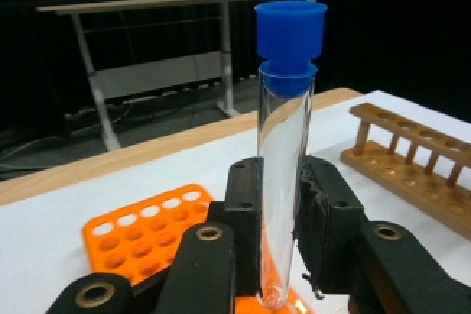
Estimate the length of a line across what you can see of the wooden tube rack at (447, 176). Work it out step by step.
Actual size ≈ 8.7 cm
Edges: (431, 214), (462, 142)
Size in the image = √((462 - 431)² + (214 - 142)²) = 78 px
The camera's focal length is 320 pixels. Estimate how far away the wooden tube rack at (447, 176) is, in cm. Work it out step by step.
Depth = focal length · actual size / size in the image = 320 · 8.7 / 78 = 35.7 cm
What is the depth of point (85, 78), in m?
1.95
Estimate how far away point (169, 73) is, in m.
1.78
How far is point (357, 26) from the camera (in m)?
1.33
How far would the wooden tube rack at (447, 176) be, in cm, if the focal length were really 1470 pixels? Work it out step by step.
Depth = focal length · actual size / size in the image = 1470 · 8.7 / 78 = 164.0 cm
